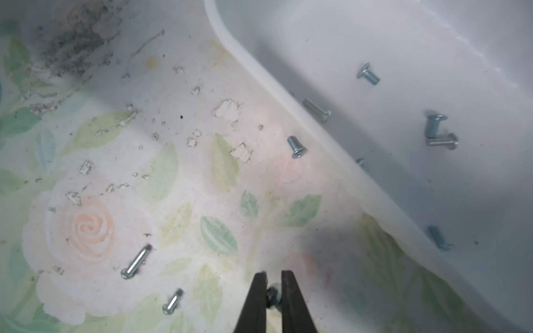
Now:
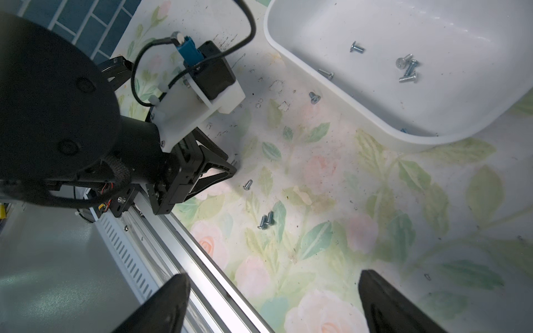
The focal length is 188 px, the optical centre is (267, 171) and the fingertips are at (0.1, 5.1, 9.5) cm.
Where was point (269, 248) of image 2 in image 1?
out of view
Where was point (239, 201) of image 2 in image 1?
[156, 330]
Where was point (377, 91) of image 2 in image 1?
[395, 155]
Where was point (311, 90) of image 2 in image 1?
[292, 134]
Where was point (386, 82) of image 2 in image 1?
[409, 141]
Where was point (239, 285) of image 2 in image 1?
out of view
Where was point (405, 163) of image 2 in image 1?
[431, 276]
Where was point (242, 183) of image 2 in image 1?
[162, 295]
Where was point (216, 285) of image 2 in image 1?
out of view
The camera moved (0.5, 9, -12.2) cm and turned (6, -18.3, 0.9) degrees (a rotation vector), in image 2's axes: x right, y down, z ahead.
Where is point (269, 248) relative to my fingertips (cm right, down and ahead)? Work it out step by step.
Same point in image 1: out of view, so can't triangulate
Depth by eye ≈ 24.5 cm
Right of the camera ≈ 0.2 cm
Down from the camera ≈ 9.4 cm
From the fingertips = (right, down, depth) - fingertips = (0.2, 9.4, 24.5) - (0.1, 5.1, 9.5) = (0.1, 4.3, 15.0) cm
Between the fingers? no
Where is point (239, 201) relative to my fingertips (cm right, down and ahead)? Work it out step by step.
Same point in image 1: (156, 330)
Lens distortion: small
Without the rotation = (156, 330) rotated by (-6, 18.3, -0.9) degrees = (222, 345)
Shift in y = 345 - 201 = 144 px
Pixels from centre = 345 - 171 = 174 px
Depth = (focal length · move down - pixels from centre · move ahead) / shift = (188 · 9 - 174 · (-12.2)) / 144 = (1692 - (-2122.8)) / 144 = 3814.8 / 144 = 26.5 cm
Right of the camera ≈ -4.0 cm
Down from the camera ≈ 4.0 cm
From the fingertips = (right, down, depth) - fingertips = (-4.0, 4.0, 26.5) - (0.1, 5.1, 9.5) = (-4.1, -1.1, 17.0) cm
Between the fingers? no
